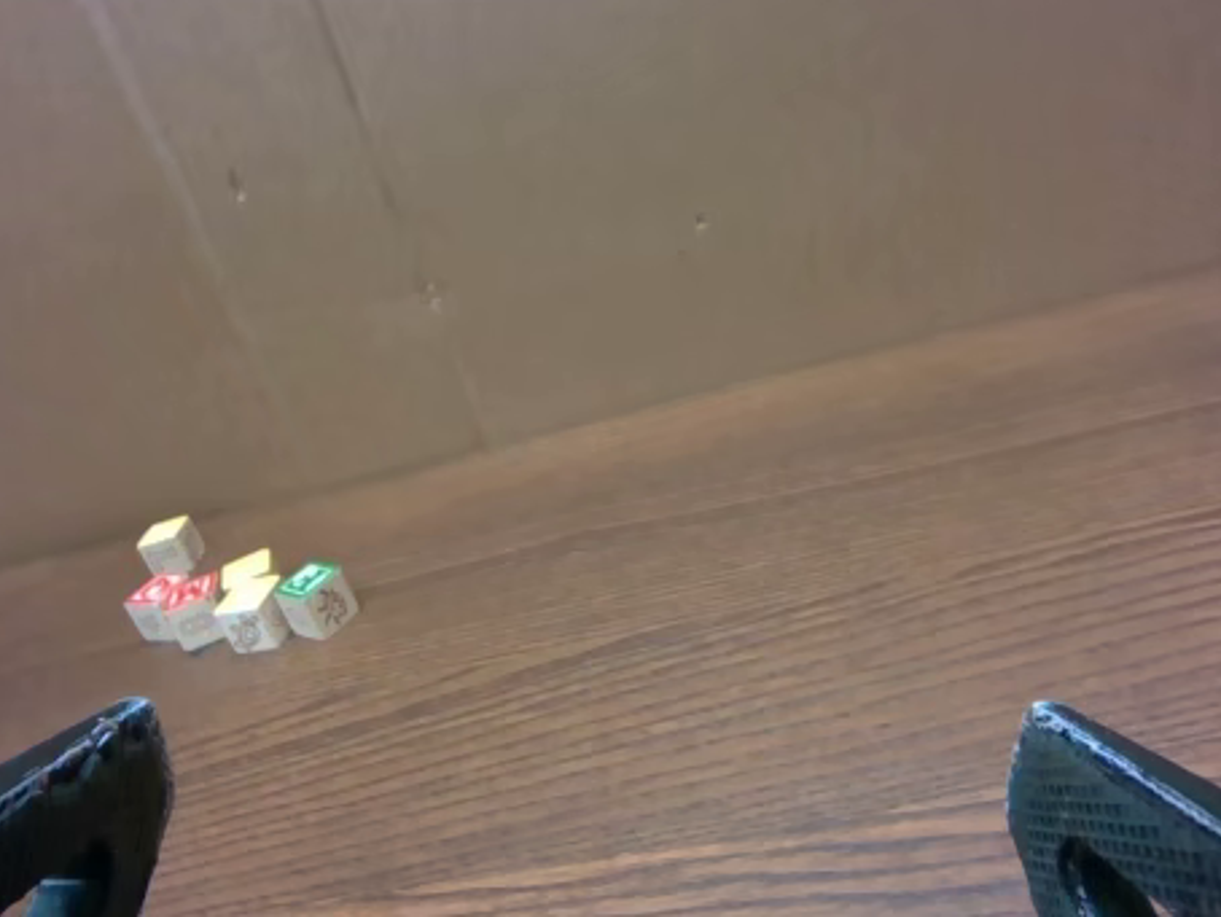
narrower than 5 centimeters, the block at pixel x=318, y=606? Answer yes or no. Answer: Yes
